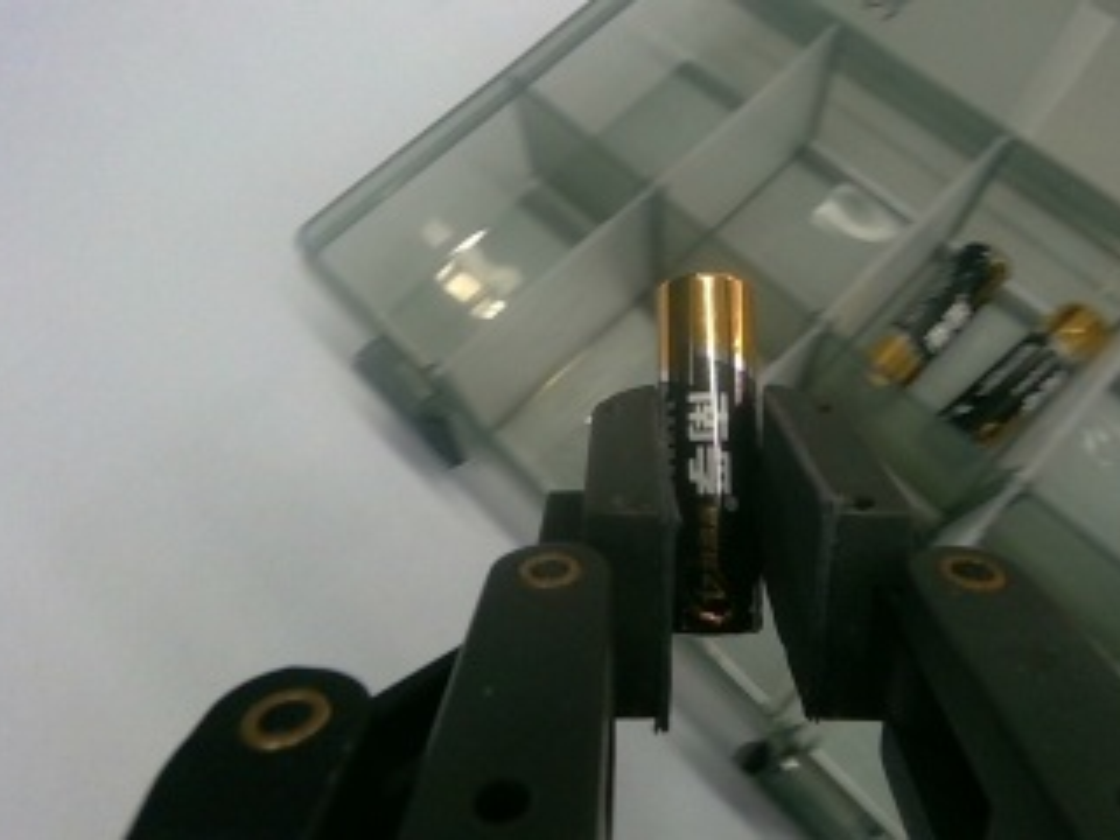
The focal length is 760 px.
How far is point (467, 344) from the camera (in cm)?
15.4
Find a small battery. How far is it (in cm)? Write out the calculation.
Position in the image: (705, 302)
Endpoints: (705, 274), (711, 631)
Size in pixels = sqrt((711 - 705)^2 + (631 - 274)^2) = 357 px
Actual size ≈ 4.5 cm
Depth = focal length * actual size / size in pixels = 760 * 4.5 / 357 = 9.6 cm
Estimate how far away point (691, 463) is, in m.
0.095
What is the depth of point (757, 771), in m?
0.138
